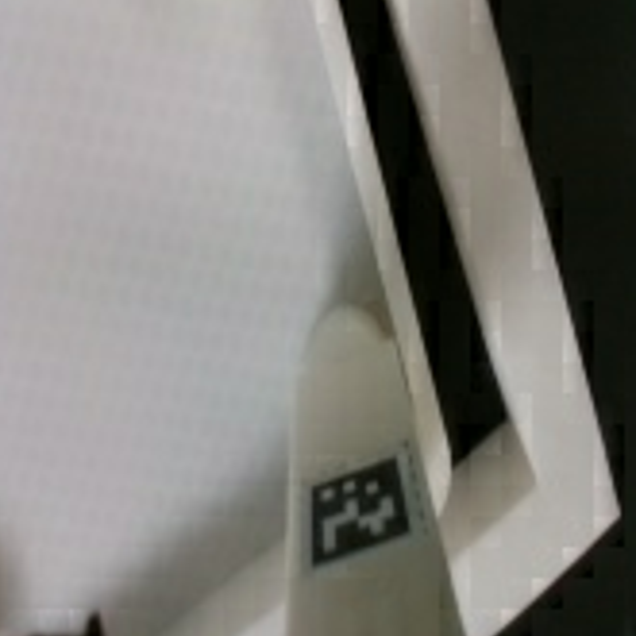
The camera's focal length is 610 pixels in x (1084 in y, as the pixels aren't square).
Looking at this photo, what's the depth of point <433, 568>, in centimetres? 11.2 cm
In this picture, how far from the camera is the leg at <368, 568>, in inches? 4.7 in
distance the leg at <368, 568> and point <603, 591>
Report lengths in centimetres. 14.1 cm
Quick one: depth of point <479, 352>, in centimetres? 20.1 cm
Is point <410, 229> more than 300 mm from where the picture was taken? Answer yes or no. no
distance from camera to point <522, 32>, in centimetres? 18.5 cm
